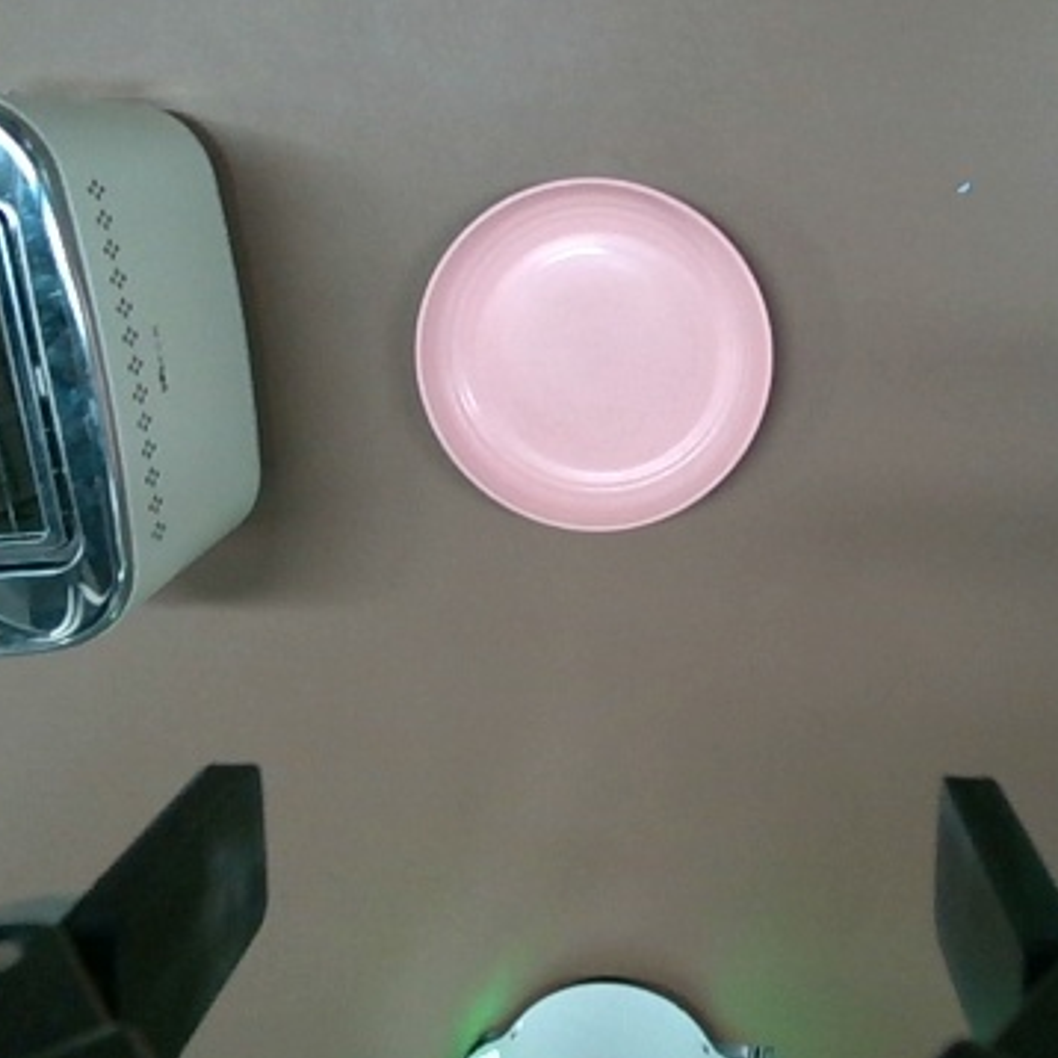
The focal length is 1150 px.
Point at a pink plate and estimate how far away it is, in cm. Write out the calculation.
Position in the image: (598, 356)
Edges: (577, 178), (612, 531)
Size in pixels = √((612 - 577)² + (531 - 178)²) = 355 px
Physical size ≈ 20.2 cm
Depth = focal length · physical size / size in pixels = 1150 · 20.2 / 355 = 65.4 cm
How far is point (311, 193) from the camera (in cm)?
64.8
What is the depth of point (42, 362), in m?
0.491
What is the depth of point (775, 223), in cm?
64.1
